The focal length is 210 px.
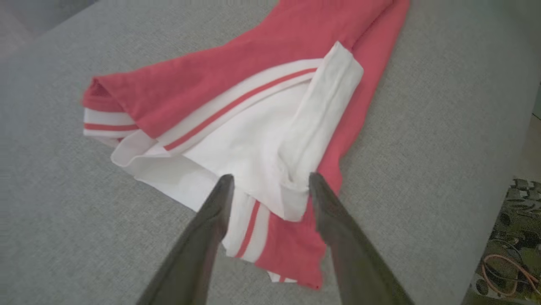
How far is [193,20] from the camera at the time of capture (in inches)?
7.77

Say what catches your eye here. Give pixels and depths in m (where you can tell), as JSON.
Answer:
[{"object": "patterned floor", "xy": [512, 237]}, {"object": "white panel", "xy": [253, 148], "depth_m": 0.135}]

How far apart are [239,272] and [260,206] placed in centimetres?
4.8

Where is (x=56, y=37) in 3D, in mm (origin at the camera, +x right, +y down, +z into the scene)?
(-219, -126, 196)

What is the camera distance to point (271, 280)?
0.446ft

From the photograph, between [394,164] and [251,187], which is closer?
[251,187]

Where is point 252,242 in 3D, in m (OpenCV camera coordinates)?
(-0.010, 0.046, 0.117)

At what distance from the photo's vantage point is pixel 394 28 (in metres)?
0.203

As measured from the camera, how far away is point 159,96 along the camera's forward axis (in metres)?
0.116

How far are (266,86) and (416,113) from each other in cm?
14.2

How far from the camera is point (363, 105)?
0.164 meters

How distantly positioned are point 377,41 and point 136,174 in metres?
0.235

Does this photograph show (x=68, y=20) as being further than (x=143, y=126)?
Yes

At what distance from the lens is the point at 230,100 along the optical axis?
13.8cm

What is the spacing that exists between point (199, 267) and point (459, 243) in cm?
21.1

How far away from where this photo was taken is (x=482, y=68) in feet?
0.717

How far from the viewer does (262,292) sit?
134mm

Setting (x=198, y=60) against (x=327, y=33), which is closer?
(x=198, y=60)
